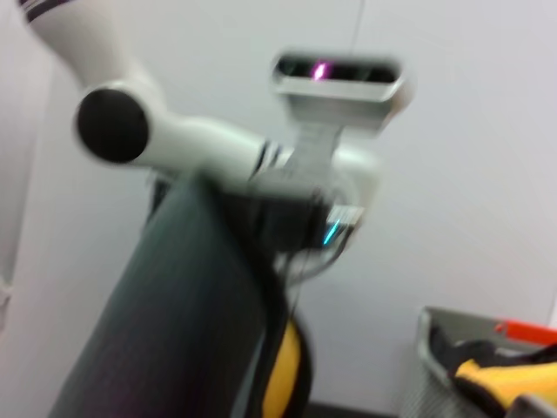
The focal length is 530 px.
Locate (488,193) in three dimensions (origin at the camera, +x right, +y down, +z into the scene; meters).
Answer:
(0.300, -0.024, 0.779)

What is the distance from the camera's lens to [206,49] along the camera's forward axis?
73.5cm

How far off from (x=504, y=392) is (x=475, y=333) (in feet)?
0.910

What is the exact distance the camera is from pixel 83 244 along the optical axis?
73.6 centimetres

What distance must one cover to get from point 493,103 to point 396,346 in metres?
0.383

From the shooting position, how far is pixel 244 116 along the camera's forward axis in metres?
0.746

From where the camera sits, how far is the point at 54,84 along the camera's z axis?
0.717m

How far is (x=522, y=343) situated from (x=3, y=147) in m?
1.961

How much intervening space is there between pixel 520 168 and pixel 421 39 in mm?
238

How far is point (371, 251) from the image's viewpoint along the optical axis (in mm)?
769

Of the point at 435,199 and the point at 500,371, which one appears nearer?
the point at 500,371

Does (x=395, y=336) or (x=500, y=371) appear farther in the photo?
(x=395, y=336)

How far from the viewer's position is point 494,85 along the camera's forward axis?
0.774 metres

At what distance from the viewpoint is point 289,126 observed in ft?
2.464

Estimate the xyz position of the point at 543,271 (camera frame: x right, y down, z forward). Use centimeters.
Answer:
(38.4, 9.0, 79.0)

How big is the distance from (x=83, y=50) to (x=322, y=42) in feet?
1.315

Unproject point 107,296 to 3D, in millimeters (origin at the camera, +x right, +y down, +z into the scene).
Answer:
(-248, 121, 744)

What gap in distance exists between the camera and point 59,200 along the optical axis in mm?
730

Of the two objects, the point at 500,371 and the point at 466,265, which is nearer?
the point at 500,371

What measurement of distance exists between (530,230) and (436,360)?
0.332 meters

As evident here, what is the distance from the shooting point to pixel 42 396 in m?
0.742
